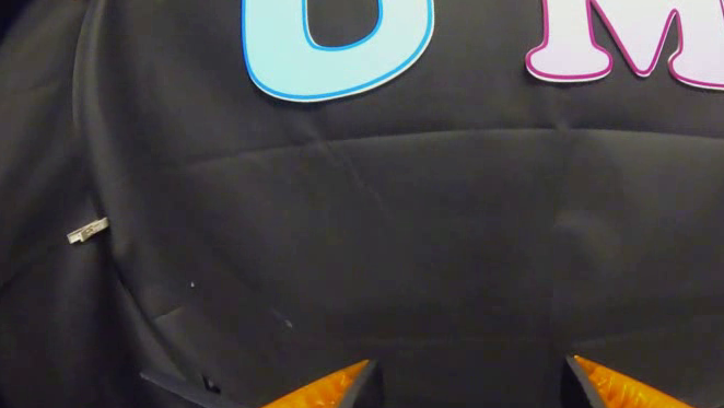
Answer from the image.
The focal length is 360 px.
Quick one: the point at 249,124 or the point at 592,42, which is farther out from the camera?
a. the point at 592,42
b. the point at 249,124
b
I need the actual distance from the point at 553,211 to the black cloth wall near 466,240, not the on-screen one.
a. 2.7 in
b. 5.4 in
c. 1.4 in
b
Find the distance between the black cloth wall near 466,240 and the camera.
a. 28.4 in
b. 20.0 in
b
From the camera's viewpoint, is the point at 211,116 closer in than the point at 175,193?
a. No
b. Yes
b
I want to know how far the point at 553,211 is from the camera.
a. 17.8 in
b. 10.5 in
a
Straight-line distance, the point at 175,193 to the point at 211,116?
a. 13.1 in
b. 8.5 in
b
